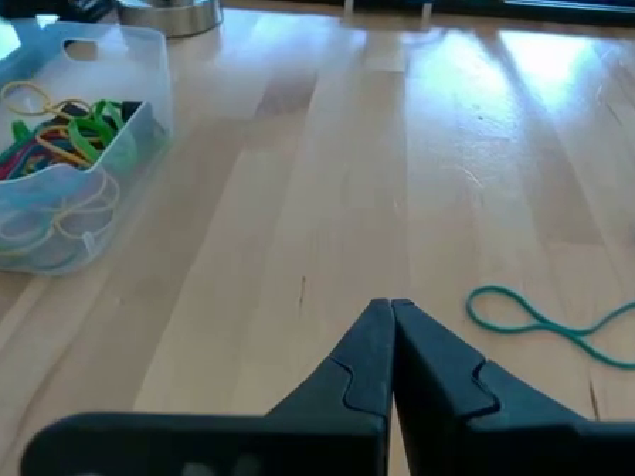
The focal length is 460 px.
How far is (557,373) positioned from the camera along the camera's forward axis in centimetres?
24.6

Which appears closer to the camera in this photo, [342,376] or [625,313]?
[342,376]

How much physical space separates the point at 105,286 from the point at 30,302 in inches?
1.66

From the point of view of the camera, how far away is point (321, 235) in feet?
1.05

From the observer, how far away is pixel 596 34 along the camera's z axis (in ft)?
1.95

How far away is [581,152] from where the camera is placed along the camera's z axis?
1.312ft

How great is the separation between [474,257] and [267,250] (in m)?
0.14

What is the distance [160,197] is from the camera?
1.130 ft

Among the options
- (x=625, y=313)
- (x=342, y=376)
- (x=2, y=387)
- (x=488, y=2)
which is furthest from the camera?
(x=488, y=2)

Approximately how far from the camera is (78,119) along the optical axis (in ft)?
1.16

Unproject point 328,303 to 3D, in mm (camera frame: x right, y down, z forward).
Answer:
(7, 40, 278)

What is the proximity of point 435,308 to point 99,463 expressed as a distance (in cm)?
25.7

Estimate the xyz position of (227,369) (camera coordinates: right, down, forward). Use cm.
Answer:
(-4.8, 7.0, 24.7)

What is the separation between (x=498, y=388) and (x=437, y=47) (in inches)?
22.01

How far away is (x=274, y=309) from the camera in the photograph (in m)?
0.28

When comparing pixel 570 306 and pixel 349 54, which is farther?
pixel 349 54

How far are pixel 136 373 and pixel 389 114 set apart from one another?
1.041 feet

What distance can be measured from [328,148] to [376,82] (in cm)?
13.4

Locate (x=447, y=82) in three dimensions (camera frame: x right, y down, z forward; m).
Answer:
(0.139, -0.166, 0.486)

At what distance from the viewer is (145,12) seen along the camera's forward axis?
20.54 inches

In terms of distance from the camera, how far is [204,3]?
0.55 meters

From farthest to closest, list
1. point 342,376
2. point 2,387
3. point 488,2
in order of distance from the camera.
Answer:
point 488,2, point 2,387, point 342,376

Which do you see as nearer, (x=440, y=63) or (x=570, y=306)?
(x=570, y=306)
